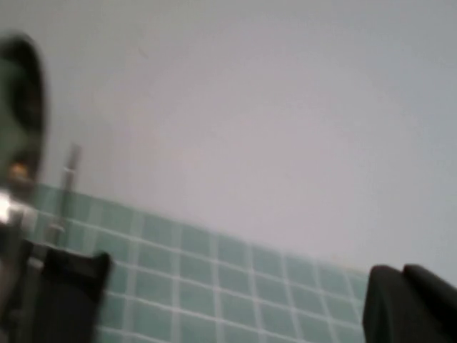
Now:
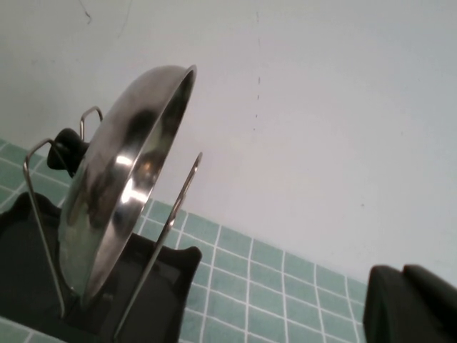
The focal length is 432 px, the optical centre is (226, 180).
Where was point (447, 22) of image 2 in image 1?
out of view
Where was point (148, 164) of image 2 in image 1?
[16, 166]
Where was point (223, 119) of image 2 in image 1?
[118, 95]
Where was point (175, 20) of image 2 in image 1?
out of view
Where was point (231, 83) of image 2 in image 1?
[120, 54]
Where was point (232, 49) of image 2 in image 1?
[114, 12]
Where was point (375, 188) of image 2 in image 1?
[296, 159]
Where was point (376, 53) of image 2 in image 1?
[285, 12]
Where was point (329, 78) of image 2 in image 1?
[234, 42]
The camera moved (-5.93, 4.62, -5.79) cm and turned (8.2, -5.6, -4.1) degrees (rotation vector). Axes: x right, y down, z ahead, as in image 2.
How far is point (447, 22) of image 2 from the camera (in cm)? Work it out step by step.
In image 1: out of view, so can't triangulate
Estimated depth ≈ 45.6 cm
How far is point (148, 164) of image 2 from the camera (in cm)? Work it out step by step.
In image 1: (16, 166)
Lens distortion: small
With the camera's turn undone = (16, 166) rotated by (-8.2, 5.6, 4.1) degrees = (65, 214)
Disparity in x = 65 - 148 = -83 px
Pixels from centre = 65 - 226 = -161 px
Depth = (focal length · move right - pixels from centre · move ahead) / disparity = (432 · (-5.93) - (-161) · (-5.79)) / (-83) = (-2561.76 - 932.19) / (-83) = -3493.95 / (-83) = 42.1 cm
